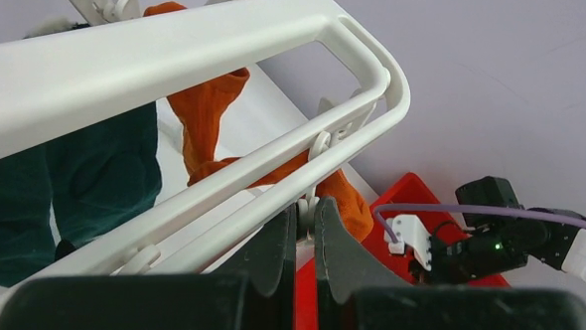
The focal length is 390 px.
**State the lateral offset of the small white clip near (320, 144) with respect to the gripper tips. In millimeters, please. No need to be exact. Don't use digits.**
five millimetres to the right

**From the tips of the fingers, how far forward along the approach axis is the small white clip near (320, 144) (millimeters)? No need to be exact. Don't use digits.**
nine millimetres

